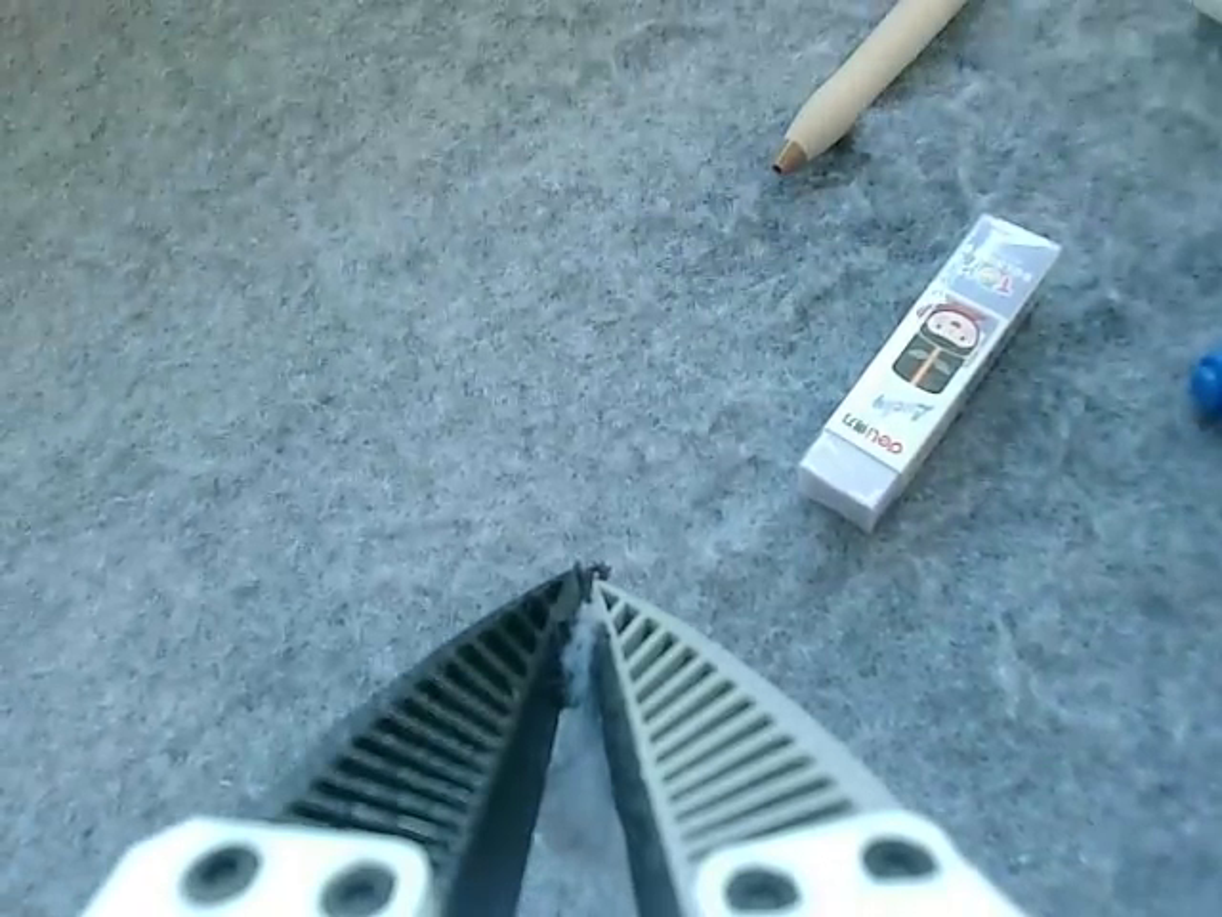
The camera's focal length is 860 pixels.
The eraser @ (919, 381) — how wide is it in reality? around 0.016 m
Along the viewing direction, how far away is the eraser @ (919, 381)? around 0.148 m
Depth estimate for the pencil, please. around 0.186 m
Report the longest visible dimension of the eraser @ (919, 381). around 0.060 m
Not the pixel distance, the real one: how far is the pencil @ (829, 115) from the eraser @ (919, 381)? around 0.072 m
